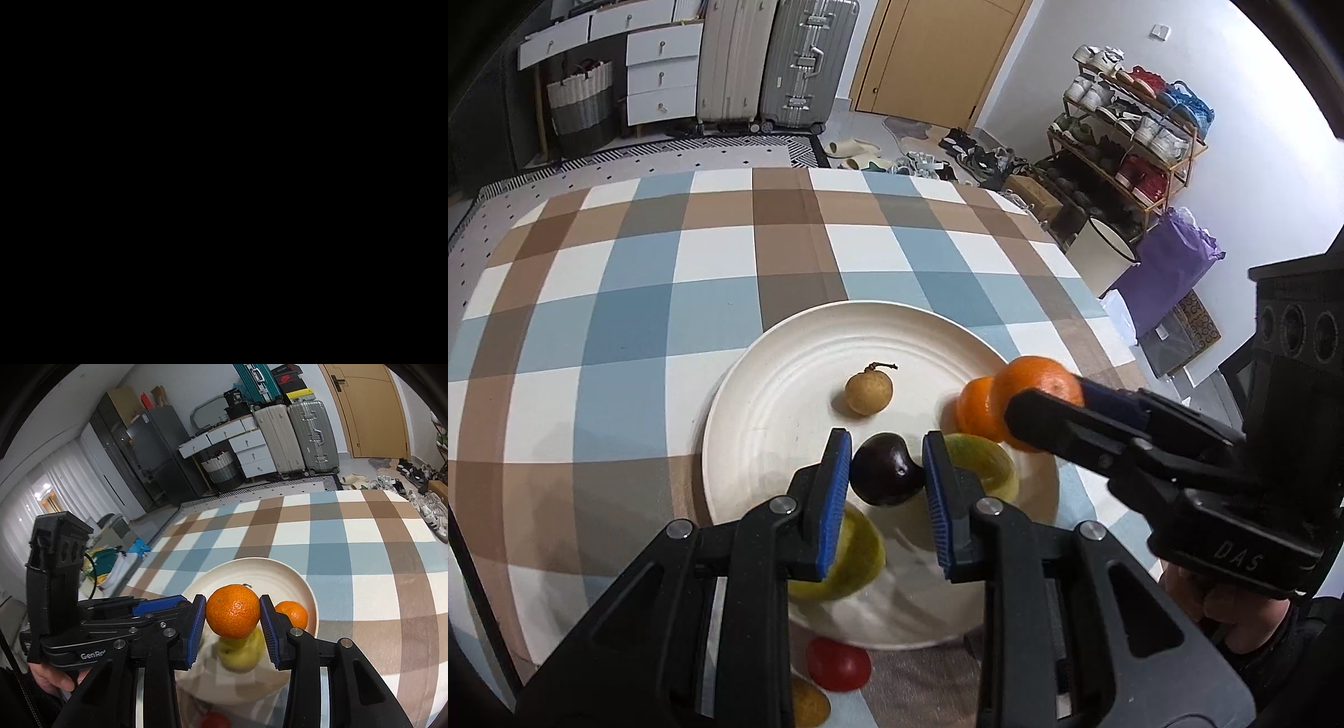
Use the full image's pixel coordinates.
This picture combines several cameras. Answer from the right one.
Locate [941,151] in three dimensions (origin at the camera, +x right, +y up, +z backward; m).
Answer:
(0.407, 1.474, -2.228)

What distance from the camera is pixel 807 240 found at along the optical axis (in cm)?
34.0

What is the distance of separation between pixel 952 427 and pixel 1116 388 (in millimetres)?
258

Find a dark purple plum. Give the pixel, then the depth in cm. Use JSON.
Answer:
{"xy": [885, 471], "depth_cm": 12.1}

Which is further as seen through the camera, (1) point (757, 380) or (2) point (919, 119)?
(2) point (919, 119)

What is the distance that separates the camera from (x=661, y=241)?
28.4 cm

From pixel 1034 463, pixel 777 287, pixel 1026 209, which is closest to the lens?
pixel 1034 463

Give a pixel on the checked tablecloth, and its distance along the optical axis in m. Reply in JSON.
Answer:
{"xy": [615, 313], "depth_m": 0.227}

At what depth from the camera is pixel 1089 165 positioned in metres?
1.463

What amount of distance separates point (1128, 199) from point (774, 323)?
6.034ft

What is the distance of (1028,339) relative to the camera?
1.161 ft

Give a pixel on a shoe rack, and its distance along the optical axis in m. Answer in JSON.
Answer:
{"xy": [1131, 133], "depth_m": 1.120}

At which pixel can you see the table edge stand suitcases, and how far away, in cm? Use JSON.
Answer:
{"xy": [806, 61], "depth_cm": 131.4}

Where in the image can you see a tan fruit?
[809,703]

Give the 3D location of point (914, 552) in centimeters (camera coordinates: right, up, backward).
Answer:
(1.8, -13.1, -19.6)

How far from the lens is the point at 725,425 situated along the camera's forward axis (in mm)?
191

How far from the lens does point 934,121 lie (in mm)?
2739

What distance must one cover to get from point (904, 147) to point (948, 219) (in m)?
2.045

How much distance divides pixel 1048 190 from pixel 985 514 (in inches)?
86.28

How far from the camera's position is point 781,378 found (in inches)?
9.12

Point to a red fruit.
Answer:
[839, 664]

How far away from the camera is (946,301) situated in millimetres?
345

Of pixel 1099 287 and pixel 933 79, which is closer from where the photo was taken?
pixel 1099 287
